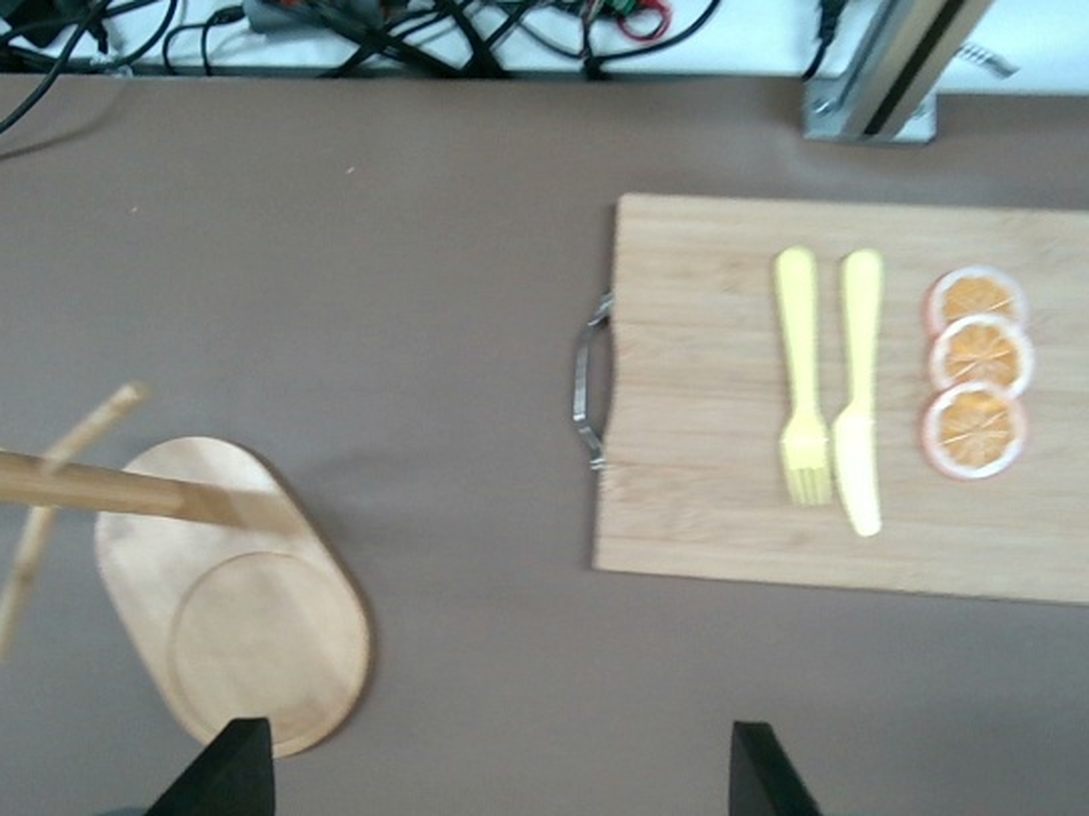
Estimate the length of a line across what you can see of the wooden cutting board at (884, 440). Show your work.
Actual size ≈ 23.4 cm
Opposite edges: (877, 587), (896, 207)
Size in pixels = √((896 − 877)² + (587 − 207)²) = 380 px
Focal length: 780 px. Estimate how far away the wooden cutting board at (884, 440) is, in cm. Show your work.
Depth = focal length × actual size ÷ size in pixels = 780 × 23.4 ÷ 380 = 48.0 cm
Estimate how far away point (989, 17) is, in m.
0.509
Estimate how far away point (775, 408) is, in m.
0.472
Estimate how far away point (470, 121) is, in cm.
52.4
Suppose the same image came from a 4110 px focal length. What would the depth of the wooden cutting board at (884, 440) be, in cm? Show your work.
Depth = focal length × actual size ÷ size in pixels = 4110 × 23.4 ÷ 380 = 253.1 cm
